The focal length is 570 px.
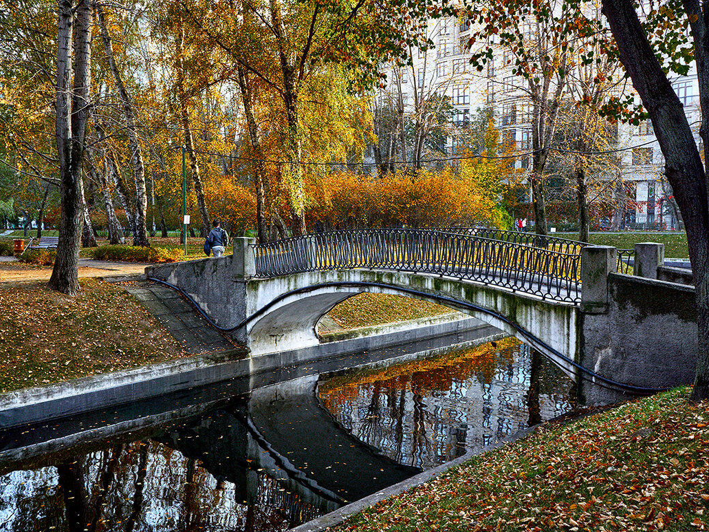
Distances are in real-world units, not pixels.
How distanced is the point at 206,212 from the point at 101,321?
11573 mm

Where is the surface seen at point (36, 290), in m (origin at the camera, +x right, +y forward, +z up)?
(-8.38, 15.06, -0.63)

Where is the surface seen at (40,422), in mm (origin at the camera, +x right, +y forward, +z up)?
(-6369, 11588, -3178)

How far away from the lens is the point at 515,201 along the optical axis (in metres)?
41.3

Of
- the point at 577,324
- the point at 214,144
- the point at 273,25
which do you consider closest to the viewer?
the point at 577,324

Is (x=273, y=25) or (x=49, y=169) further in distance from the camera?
(x=49, y=169)

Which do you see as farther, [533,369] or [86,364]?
[533,369]

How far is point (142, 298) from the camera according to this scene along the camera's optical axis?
16.9 m

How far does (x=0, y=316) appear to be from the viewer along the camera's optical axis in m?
13.6

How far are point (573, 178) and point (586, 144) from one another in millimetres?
3081

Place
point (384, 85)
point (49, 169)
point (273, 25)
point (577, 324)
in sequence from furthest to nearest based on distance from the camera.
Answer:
1. point (49, 169)
2. point (273, 25)
3. point (384, 85)
4. point (577, 324)

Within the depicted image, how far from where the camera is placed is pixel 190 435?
1175cm

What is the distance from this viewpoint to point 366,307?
68.5 feet

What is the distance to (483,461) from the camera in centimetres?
806

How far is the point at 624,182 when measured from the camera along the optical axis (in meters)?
22.0

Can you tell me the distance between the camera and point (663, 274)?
11457 millimetres

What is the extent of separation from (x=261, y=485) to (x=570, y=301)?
6.19 metres

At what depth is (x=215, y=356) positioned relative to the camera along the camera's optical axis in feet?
51.2

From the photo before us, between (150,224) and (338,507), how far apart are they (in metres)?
58.6

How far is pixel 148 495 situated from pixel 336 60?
1336 cm

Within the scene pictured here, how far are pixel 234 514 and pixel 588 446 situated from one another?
512 cm

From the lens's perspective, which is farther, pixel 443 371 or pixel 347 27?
pixel 443 371

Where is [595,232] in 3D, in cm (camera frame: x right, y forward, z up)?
(1666, 3958, 233)
